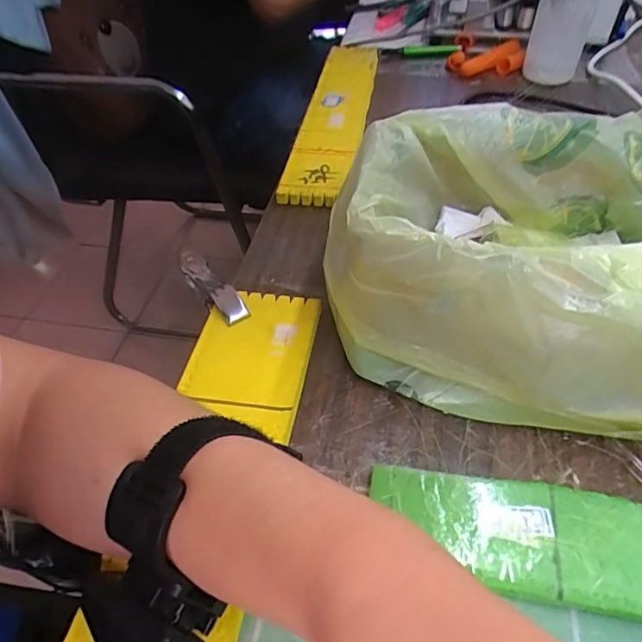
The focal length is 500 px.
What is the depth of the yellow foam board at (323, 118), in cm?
59.0
